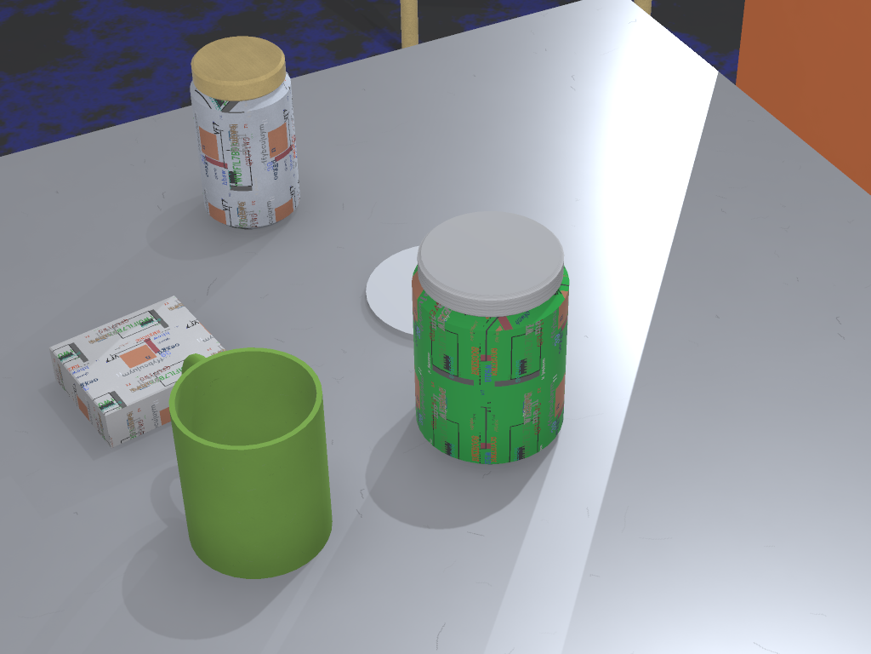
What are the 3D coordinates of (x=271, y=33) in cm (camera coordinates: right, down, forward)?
(-28.1, -50.3, 293.5)

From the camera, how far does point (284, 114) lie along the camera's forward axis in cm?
111.8

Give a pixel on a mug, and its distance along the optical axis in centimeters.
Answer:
(253, 485), 87.4 centimeters

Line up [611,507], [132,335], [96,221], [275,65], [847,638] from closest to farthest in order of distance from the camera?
[847,638]
[611,507]
[132,335]
[275,65]
[96,221]

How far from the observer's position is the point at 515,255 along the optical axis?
930mm

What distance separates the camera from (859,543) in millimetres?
931

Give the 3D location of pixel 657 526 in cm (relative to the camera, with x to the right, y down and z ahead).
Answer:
(12.2, 11.0, 94.3)

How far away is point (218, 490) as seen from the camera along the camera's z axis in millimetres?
879

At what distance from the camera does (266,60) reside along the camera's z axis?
1.106 meters

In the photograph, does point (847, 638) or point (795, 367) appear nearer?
point (847, 638)

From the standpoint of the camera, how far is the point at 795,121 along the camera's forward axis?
1.487 m

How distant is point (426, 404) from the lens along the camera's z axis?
973 mm

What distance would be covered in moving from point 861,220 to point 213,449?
518 millimetres

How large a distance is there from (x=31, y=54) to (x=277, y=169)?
74.23 inches

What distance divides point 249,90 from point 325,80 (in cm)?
22.5

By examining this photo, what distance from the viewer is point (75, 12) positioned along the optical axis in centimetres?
300.3

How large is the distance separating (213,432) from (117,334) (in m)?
0.130

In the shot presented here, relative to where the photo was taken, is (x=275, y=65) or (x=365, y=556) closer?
(x=365, y=556)
